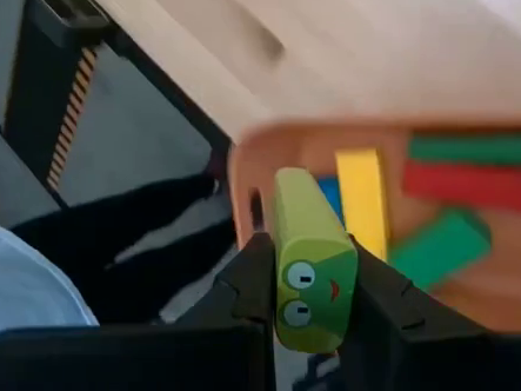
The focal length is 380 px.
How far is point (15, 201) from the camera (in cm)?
251.2
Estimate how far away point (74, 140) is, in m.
1.902
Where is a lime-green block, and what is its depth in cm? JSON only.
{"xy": [306, 260], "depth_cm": 7.5}
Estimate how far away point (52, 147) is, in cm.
204.1
